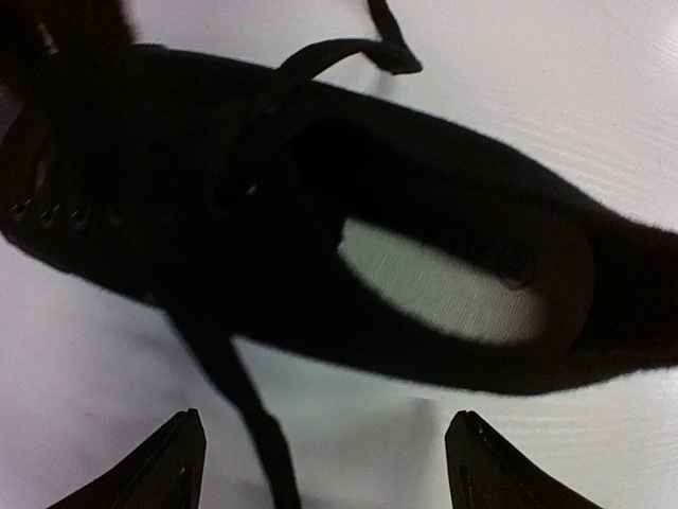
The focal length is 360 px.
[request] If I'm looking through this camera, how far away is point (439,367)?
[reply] 10.7 centimeters
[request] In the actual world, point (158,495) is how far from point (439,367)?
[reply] 8.9 centimeters
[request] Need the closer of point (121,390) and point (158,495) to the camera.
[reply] point (158,495)
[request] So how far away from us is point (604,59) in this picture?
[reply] 12.1 centimeters
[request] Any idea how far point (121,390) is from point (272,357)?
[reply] 6.5 centimeters
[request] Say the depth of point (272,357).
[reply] 11.5 centimeters
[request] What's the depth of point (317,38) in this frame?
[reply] 13.1 centimeters
